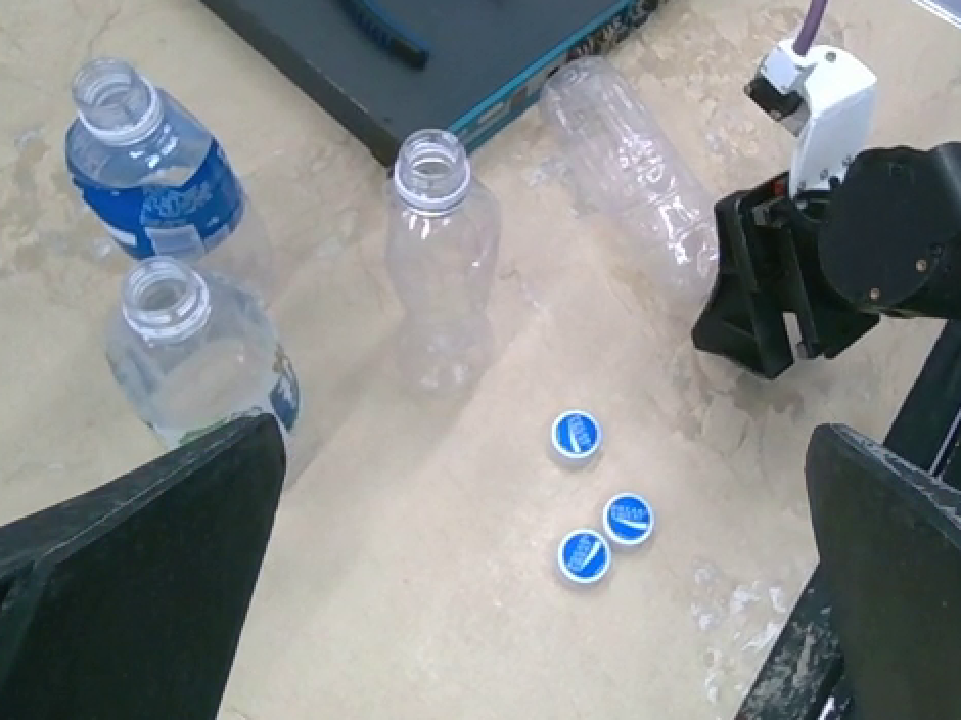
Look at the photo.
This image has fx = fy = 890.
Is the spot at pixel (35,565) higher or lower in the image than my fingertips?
lower
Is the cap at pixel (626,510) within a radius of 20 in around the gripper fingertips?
yes
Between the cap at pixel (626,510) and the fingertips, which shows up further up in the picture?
the fingertips
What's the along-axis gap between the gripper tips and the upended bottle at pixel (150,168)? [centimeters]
21.3 cm
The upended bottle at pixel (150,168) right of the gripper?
no
